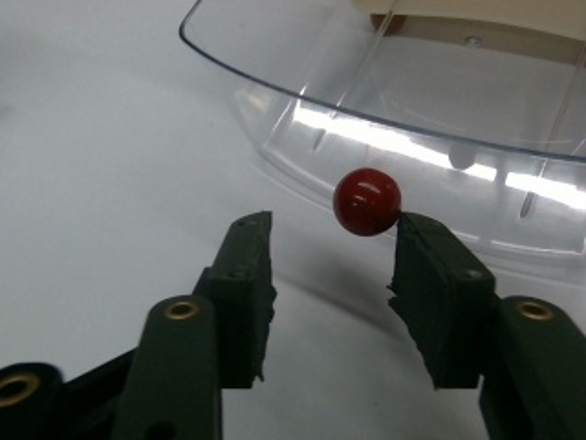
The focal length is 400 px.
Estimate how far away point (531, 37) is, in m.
0.17
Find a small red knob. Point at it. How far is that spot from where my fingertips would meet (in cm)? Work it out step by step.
Where the fingertips would meet: at (332, 242), depth ≈ 11.2 cm
Small red knob: at (367, 200), depth ≈ 9.9 cm
Forward = object depth - fingertip depth = 9.9 - 11.2 = -1.3 cm
Right of the fingertips ≈ 0.7 cm
Down from the fingertips ≈ -1.1 cm
Total distance = sqrt(forward^2 + right^2 + down^2) = sqrt((-1.3)^2 + 0.7^2 + (-1.1)^2) = 1.8 cm
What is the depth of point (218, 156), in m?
0.16
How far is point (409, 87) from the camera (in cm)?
17.1
